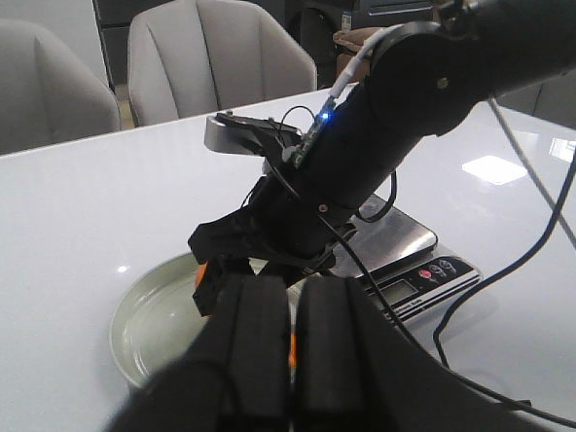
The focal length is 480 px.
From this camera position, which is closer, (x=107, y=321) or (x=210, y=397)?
(x=210, y=397)

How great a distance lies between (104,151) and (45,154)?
0.092 metres

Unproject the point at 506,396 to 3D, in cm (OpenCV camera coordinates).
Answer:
(17.3, 14.3, 38.5)

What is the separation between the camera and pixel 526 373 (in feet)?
1.323

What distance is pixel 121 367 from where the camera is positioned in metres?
0.376

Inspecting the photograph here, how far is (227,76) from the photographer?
1231 millimetres

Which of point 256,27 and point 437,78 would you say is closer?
point 437,78

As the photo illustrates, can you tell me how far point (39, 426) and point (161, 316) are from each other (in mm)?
123

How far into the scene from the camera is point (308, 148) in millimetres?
316

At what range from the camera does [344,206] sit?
1.057 feet

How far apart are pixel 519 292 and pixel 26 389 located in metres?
0.457

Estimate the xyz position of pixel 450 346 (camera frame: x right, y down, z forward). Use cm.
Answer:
(14.4, 11.6, 42.8)

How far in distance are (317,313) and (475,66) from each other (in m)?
0.215

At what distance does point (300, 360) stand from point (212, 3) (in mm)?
1269

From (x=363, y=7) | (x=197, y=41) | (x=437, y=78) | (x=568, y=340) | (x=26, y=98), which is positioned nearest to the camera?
(x=437, y=78)

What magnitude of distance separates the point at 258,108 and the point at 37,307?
0.597 meters

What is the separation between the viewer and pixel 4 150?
40.30 inches

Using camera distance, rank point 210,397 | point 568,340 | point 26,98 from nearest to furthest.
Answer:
1. point 210,397
2. point 568,340
3. point 26,98

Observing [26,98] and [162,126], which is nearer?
[162,126]

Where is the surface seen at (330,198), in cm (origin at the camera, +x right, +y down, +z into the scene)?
(2.8, -1.2, 31.7)

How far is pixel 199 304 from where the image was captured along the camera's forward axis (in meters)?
0.364

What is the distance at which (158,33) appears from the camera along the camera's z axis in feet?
3.695

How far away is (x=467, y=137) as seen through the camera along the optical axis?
0.822 m
